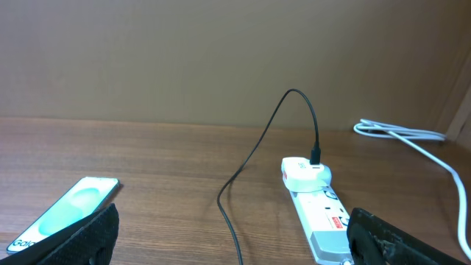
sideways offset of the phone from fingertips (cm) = left by 23
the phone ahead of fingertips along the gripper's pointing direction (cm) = 21
